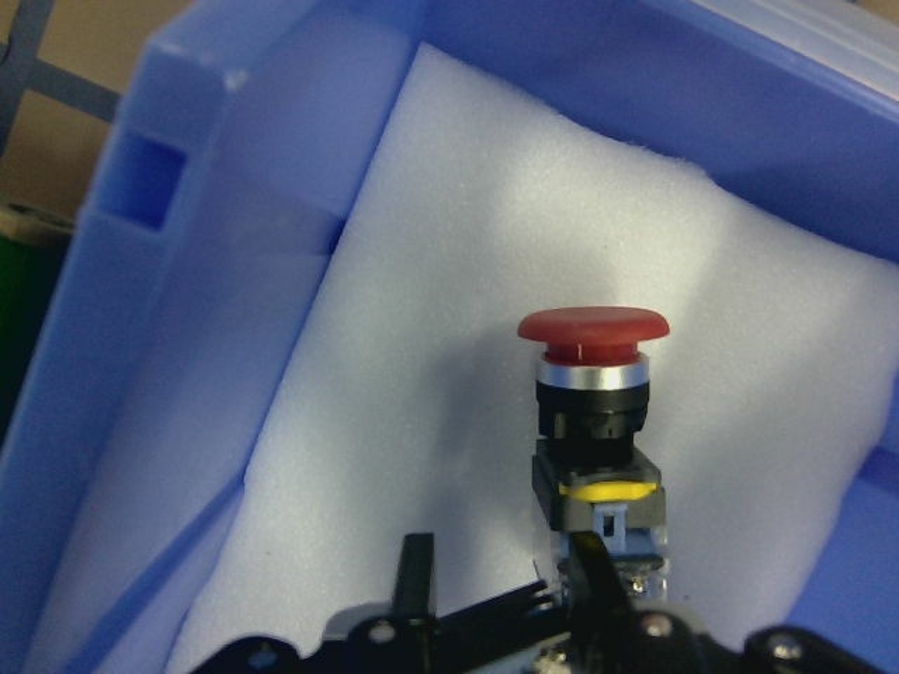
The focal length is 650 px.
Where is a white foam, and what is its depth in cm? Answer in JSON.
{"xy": [497, 214], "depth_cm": 19.1}
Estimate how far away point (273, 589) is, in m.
0.20
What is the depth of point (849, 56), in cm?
15.2
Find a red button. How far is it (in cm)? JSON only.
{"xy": [582, 336], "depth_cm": 16.2}
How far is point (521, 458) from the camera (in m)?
0.20
